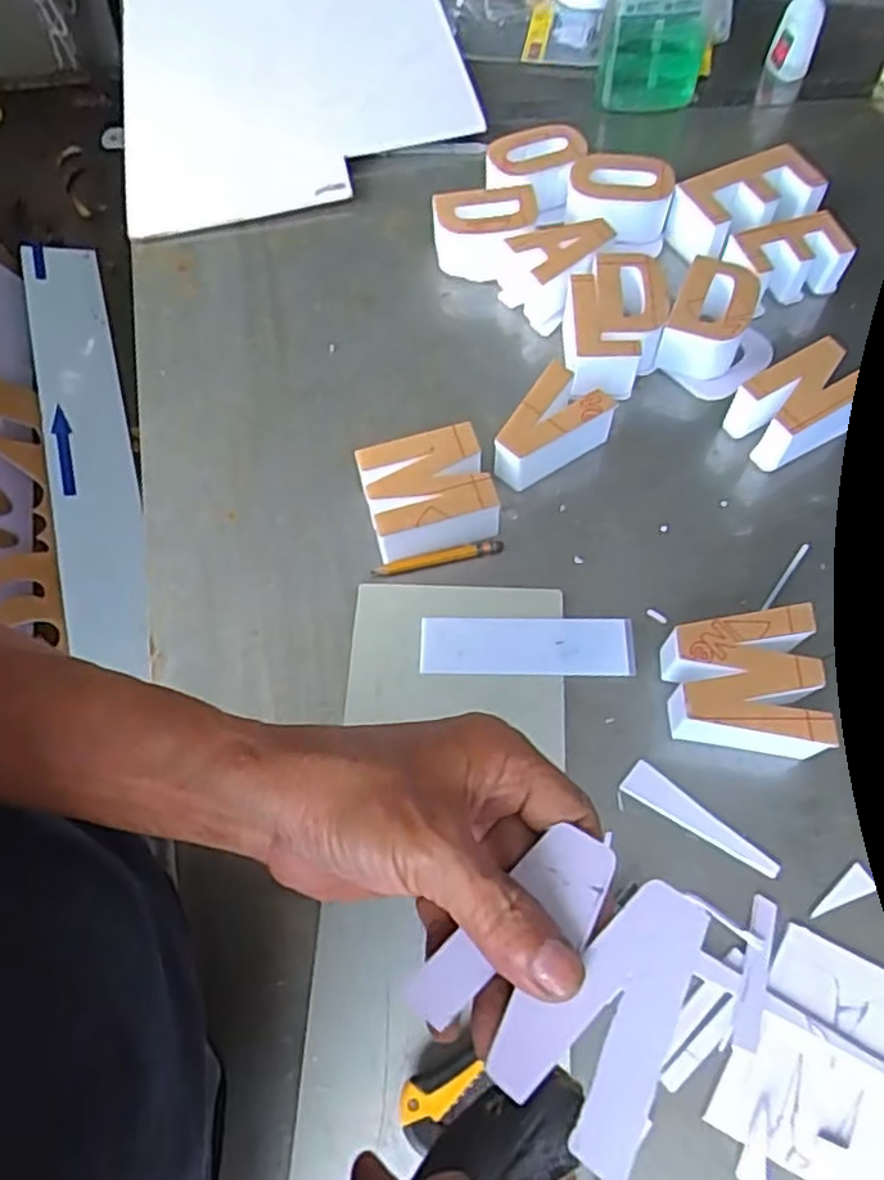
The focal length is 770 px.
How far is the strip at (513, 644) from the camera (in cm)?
49.9
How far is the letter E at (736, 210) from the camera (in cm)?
64.8
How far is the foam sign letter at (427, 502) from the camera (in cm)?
53.4
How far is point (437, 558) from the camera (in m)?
0.529
